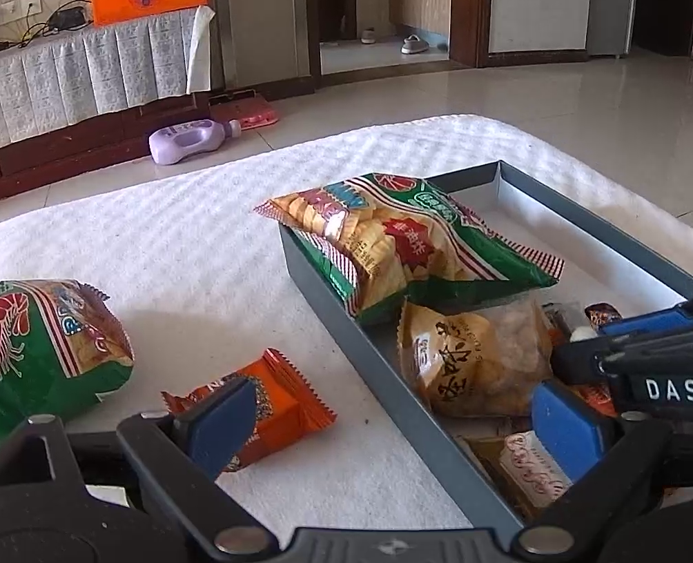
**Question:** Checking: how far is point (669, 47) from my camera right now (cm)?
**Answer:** I'd estimate 360 centimetres.

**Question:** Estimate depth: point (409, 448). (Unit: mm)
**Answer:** Its depth is about 225 millimetres.

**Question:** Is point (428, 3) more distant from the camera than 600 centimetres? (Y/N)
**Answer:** N

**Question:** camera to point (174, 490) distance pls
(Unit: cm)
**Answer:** I'd say 8 centimetres.

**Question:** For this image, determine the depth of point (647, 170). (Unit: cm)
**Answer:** The depth is 162 centimetres.

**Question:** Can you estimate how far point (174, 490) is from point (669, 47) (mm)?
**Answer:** Approximately 5010 millimetres.

